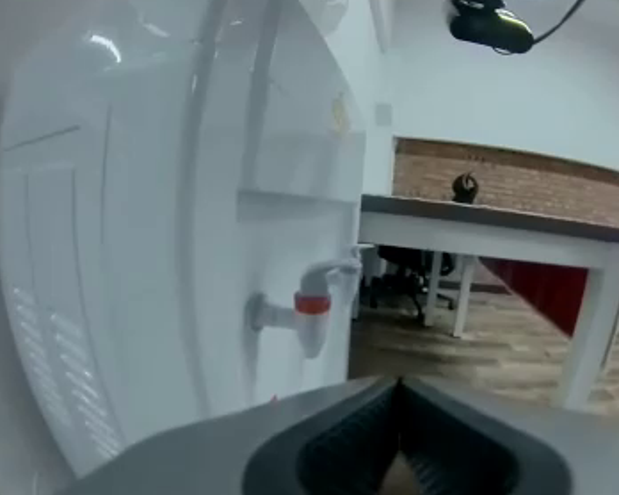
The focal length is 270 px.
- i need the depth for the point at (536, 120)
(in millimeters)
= 1547
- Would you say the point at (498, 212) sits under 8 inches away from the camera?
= No.
